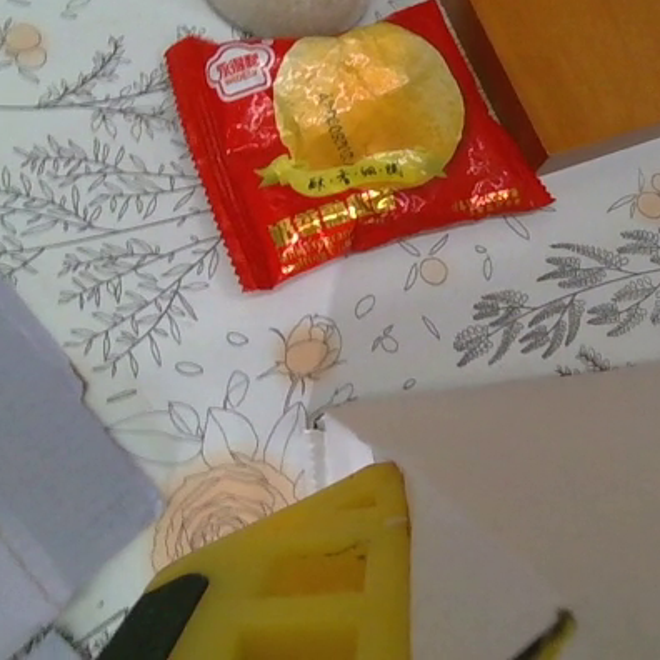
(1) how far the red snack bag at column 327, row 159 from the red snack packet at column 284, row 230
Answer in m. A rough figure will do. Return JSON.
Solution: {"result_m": 0.03}
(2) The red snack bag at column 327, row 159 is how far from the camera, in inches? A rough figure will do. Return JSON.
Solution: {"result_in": 8}
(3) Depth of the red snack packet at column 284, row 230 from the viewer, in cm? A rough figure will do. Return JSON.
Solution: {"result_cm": 19}
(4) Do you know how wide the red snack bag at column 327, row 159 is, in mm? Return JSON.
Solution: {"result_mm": 66}
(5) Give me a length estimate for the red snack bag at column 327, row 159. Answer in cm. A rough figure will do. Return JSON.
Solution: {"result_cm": 9}
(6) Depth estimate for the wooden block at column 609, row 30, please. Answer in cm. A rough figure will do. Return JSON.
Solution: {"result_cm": 24}
